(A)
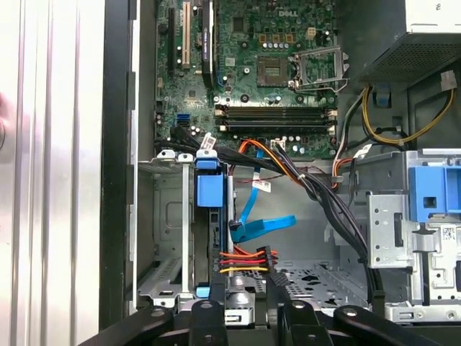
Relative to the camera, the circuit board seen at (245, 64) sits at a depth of 391mm.
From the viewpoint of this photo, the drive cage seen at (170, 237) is 389mm away.
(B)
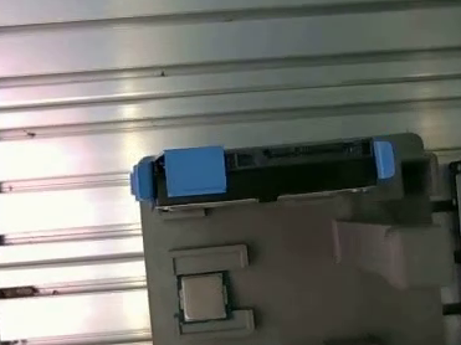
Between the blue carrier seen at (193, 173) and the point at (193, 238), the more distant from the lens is the point at (193, 238).
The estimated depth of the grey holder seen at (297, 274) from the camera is 366mm.
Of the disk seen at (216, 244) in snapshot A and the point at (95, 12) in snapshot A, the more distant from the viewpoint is the point at (95, 12) in snapshot A.
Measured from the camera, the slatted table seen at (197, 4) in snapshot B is 385mm away.
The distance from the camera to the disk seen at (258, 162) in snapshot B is 222mm.
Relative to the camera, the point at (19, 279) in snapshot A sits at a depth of 387mm.
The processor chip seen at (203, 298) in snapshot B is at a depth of 353mm.
